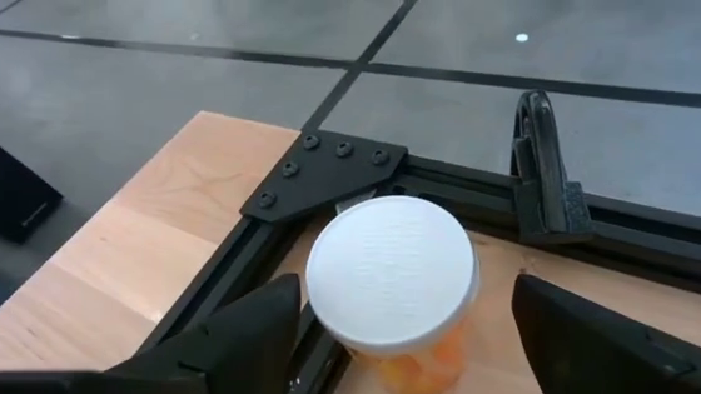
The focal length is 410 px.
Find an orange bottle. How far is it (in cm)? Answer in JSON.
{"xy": [394, 294], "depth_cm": 10.3}
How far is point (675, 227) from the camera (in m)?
0.147
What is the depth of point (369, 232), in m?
0.116
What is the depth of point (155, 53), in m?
2.368
